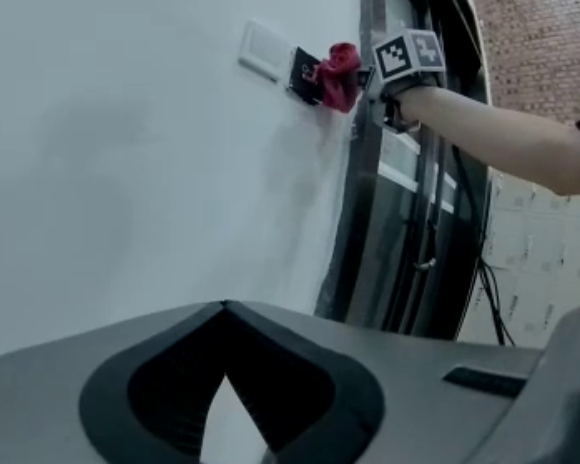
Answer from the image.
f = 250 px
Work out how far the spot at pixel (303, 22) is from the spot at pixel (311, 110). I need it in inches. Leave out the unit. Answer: 7.1
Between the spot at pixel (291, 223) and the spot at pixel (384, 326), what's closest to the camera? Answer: spot at pixel (291, 223)
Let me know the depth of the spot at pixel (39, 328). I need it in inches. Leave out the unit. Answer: 8.7
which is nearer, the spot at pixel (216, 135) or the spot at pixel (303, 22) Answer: spot at pixel (216, 135)
